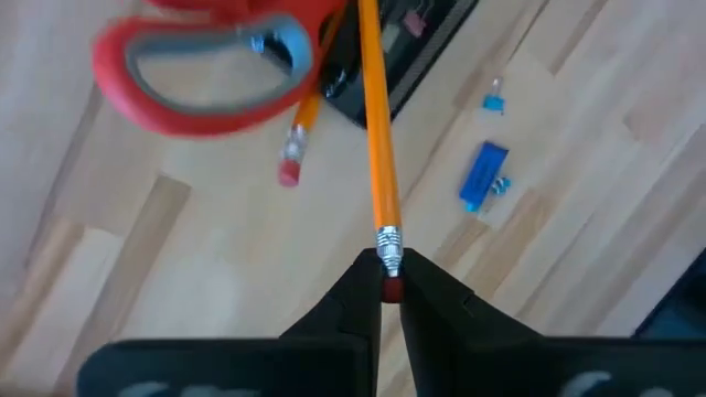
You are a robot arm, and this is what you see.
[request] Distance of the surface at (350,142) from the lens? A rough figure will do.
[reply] 26 cm
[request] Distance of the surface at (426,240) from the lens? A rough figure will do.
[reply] 31 cm
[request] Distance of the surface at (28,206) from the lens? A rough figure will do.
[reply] 22 cm
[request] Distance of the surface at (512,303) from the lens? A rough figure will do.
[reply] 36 cm
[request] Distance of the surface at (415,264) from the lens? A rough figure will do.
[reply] 9 cm
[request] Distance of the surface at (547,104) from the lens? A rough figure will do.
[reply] 29 cm
